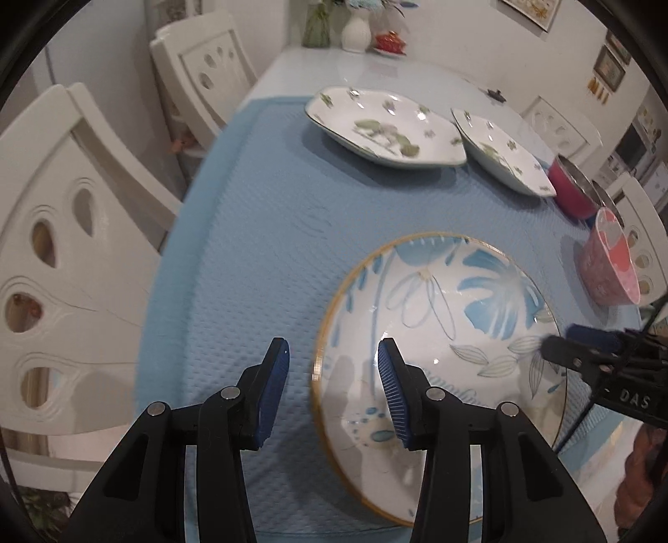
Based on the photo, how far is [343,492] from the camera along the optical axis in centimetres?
11.1

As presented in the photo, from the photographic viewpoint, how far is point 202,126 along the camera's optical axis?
0.320 metres

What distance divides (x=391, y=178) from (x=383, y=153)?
1.31 inches

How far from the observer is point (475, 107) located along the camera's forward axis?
445 millimetres

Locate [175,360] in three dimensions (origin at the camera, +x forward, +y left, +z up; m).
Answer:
(0.134, 0.097, -0.051)

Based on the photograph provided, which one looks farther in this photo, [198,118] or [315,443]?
[198,118]

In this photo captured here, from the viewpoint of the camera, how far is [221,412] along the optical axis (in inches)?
2.58

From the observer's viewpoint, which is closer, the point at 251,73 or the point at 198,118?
the point at 198,118

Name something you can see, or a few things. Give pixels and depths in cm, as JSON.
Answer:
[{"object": "round blue-leaf plate", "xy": [459, 301], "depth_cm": 17.0}, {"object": "blue mat", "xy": [259, 234], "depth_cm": 18.5}]

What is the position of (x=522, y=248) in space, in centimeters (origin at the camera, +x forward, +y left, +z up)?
(21.9, -20.7, 3.3)

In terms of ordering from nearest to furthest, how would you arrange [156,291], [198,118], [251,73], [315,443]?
[315,443], [156,291], [198,118], [251,73]

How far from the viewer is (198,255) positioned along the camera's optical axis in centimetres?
17.1

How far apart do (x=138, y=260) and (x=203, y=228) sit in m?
0.136

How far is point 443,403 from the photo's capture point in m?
0.069

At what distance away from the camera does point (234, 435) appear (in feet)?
0.198

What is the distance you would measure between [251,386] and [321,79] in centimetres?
51.7

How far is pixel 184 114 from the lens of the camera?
291 millimetres

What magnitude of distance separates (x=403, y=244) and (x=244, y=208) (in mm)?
127
